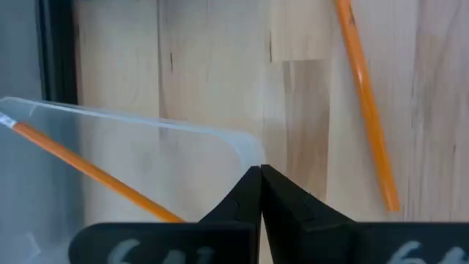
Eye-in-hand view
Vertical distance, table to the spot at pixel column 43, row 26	0.6 inches
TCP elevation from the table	2.2 inches
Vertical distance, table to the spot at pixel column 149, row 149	0.0 inches
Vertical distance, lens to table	6.3 inches
